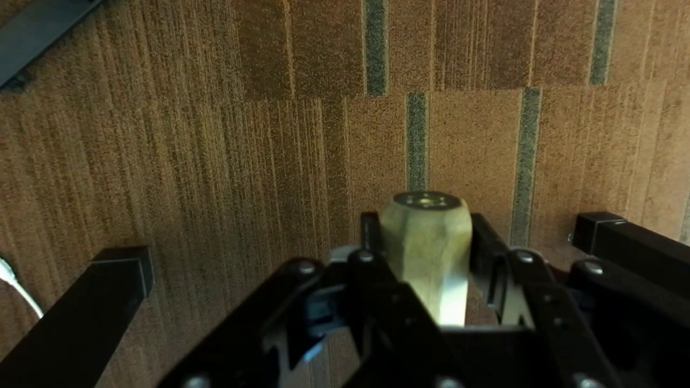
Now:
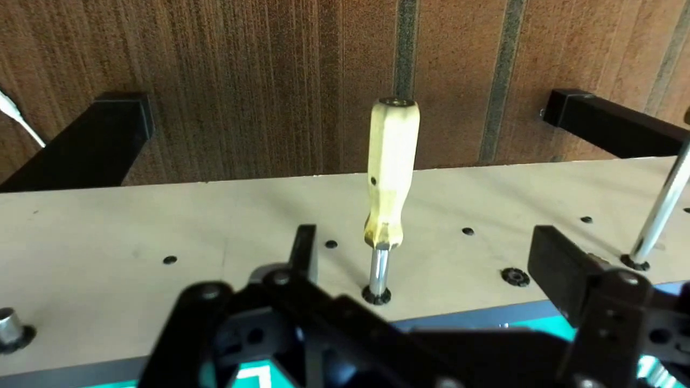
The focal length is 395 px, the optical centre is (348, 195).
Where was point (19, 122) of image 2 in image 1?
[13, 285]
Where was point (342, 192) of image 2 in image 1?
out of view
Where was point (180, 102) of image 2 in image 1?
[183, 253]
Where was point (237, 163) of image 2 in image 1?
hidden
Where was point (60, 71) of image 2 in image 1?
[61, 231]
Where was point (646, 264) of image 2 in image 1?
out of view
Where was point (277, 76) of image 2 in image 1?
[284, 221]
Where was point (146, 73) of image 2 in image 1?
[149, 227]
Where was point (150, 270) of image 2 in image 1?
out of view
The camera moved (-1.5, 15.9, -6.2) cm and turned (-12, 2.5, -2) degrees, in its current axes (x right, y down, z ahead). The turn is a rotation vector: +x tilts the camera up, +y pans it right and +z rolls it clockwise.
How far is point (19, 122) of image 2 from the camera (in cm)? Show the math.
In image 1: (13, 285)
Lens distortion: small
Corrected for the turn = (13, 285) rotated by (12, -2.5, 2) degrees = (-11, 190)
Shift in y = 190 − 122 = 68 px
Pixels from centre = 190 − 195 = -5 px
Depth = (focal length × move down − pixels from centre × move ahead) ÷ shift = (395 × 15.9 − (-5) × (-6.2)) ÷ 68 = (6280.5 − 31) ÷ 68 = 6249.5 ÷ 68 = 91.9 cm
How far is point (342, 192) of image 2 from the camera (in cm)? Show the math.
In image 1: out of view, so can't triangulate
Estimated depth ≈ 49.5 cm
